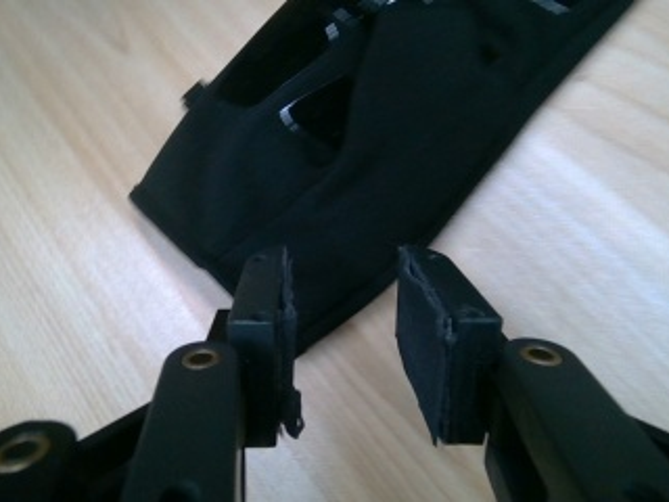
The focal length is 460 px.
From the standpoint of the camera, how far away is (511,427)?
67mm

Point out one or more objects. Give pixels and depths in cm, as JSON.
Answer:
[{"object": "black glove", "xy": [387, 157], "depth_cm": 14.6}]

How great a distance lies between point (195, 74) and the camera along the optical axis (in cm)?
17.4

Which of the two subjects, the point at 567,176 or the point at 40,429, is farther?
the point at 567,176

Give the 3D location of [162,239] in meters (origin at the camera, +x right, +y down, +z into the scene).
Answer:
(-0.062, -0.004, 0.160)

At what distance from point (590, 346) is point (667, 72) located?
9.3cm

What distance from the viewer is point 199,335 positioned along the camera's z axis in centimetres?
15.0

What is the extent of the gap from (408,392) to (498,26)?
0.402ft

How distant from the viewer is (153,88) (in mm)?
175

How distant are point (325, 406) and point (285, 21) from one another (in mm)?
135

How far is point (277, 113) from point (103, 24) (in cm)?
9.9

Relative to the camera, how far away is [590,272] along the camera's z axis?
14.2cm

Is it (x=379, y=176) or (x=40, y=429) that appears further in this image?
(x=379, y=176)

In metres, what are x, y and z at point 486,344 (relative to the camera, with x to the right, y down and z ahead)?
(0.023, 0.014, 0.072)

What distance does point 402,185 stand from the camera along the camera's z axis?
14.5 centimetres

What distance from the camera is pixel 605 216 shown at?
145mm

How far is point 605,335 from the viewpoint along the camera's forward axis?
138 mm

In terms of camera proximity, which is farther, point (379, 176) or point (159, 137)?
point (159, 137)
